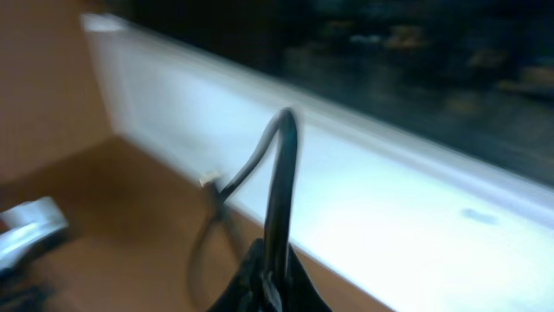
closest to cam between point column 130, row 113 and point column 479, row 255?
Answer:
point column 479, row 255
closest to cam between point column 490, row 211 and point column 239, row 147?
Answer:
point column 490, row 211
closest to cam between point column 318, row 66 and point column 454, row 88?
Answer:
point column 454, row 88
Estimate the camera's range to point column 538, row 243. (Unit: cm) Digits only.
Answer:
38.5
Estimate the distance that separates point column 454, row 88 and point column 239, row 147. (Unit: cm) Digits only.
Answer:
46.9
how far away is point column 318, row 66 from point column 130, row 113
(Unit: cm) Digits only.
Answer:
76.5
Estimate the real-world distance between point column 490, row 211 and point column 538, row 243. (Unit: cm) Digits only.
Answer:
6.7
